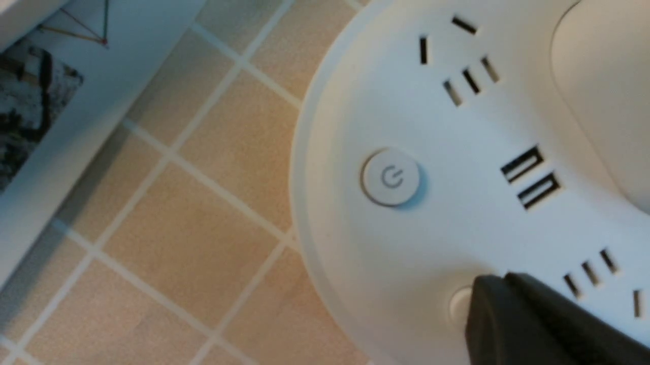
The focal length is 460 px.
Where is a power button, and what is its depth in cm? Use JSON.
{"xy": [391, 171], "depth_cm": 12.3}
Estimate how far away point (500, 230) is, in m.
0.127
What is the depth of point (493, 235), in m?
0.126
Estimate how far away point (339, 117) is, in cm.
12.6
